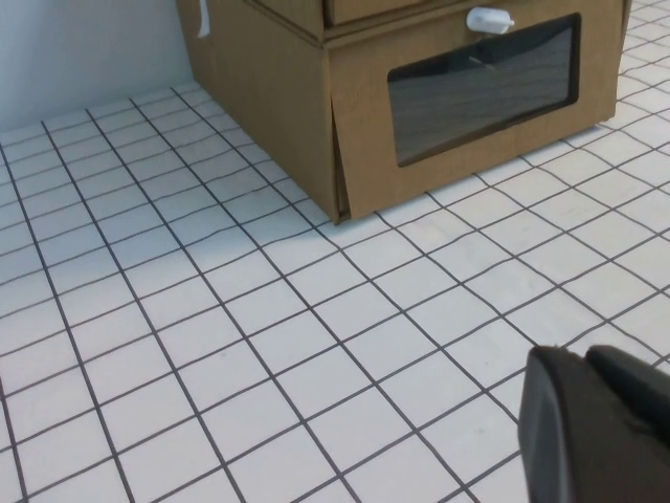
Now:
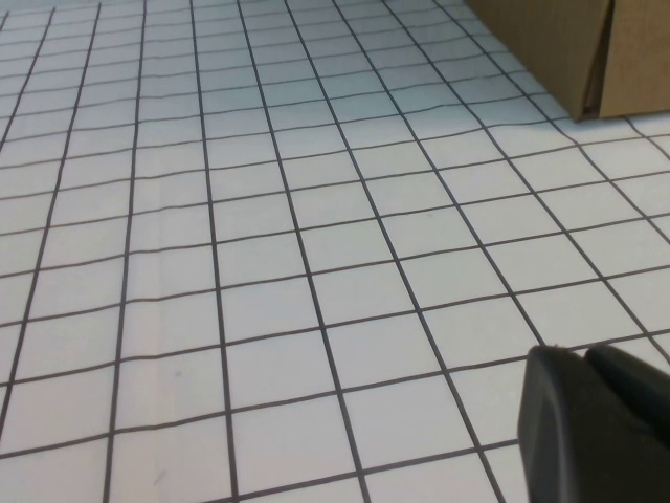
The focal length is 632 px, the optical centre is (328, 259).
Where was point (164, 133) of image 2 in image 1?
out of view
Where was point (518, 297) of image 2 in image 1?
[309, 422]
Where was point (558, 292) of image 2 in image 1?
[341, 409]
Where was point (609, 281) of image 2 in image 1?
[380, 384]
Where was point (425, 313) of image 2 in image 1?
[232, 465]
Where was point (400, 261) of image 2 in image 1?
[201, 414]
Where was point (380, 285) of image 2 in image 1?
[186, 448]
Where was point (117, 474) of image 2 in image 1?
out of view
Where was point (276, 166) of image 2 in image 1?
[66, 336]
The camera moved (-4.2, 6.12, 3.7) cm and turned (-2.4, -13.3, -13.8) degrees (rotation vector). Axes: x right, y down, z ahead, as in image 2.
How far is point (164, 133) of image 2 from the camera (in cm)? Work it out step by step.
In image 1: out of view, so can't triangulate
Depth by eye ≈ 44.0 cm
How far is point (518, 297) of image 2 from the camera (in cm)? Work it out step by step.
In image 1: (309, 422)
Lens distortion: small
With the camera's turn undone = (309, 422) rotated by (2.4, 13.3, 13.8) degrees = (420, 405)
Parallax in y = 405 - 297 = 108 px
Pixels from centre = 405 - 259 = 146 px
Depth = (focal length · move down - pixels from centre · move ahead) / parallax = (632 · 6.12 - 146 · 3.7) / 108 = (3867.84 - 540.2) / 108 = 3327.64 / 108 = 30.8 cm
